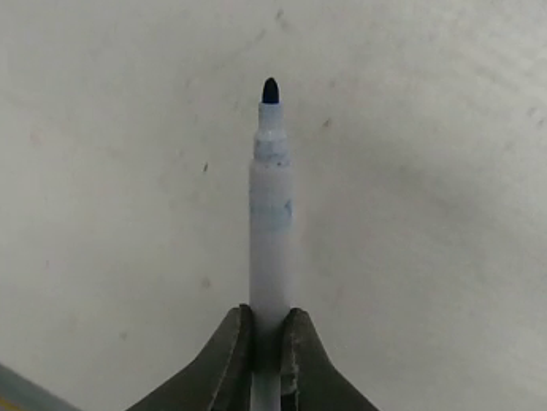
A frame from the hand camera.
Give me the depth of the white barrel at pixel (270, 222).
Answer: 0.13 m
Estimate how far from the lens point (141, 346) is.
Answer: 0.22 m
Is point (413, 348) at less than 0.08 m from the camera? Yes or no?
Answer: no
